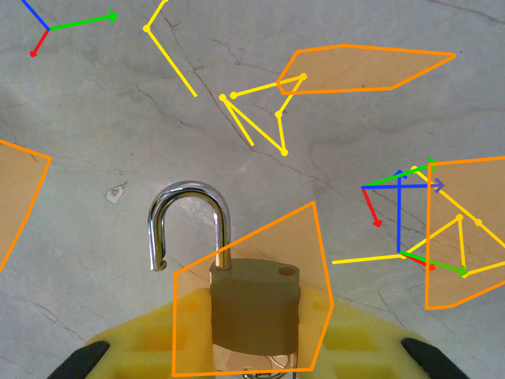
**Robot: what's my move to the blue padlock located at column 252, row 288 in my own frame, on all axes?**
left by 0.000 m, then up by 0.014 m, then back by 0.006 m

